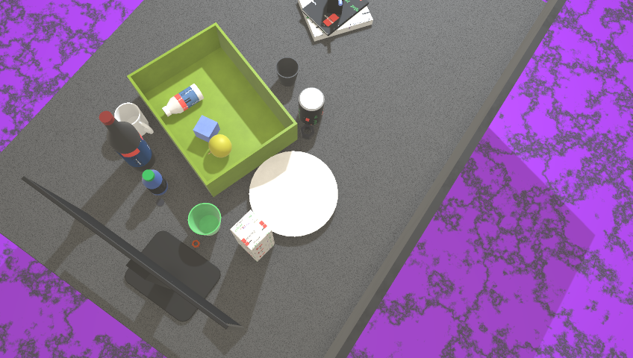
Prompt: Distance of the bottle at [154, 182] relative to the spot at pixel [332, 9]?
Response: I'd say 0.76 meters.

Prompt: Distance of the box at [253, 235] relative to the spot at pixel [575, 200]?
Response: I'd say 1.79 meters.

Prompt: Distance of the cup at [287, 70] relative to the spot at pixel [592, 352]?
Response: I'd say 1.78 meters.

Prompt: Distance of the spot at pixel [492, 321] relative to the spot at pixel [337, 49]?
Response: I'd say 1.38 meters.

